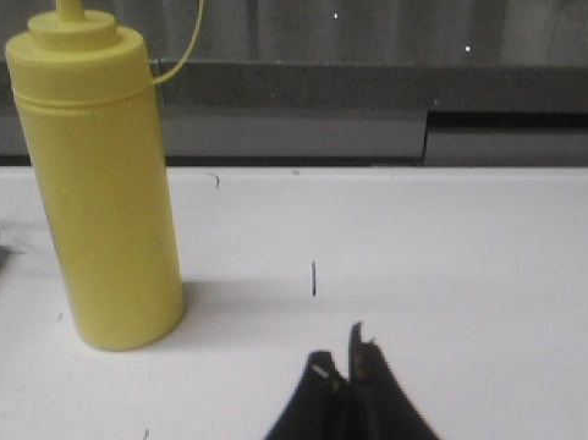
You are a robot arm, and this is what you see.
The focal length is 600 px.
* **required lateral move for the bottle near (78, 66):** Left
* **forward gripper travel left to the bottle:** 17.0 centimetres
